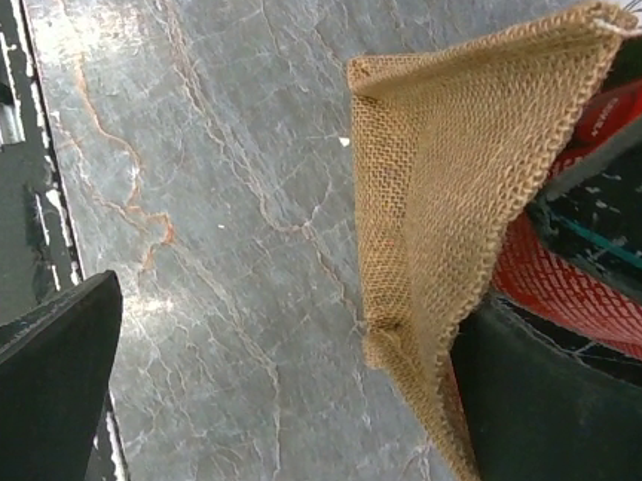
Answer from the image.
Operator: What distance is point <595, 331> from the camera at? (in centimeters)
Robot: 14.4 centimeters
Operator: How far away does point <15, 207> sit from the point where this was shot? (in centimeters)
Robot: 23.7 centimeters
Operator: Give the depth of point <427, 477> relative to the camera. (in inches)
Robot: 11.2 inches
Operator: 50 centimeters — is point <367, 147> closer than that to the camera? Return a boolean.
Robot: True
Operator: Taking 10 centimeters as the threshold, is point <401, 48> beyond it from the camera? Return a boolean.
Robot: True
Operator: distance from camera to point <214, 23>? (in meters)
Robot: 0.243 meters
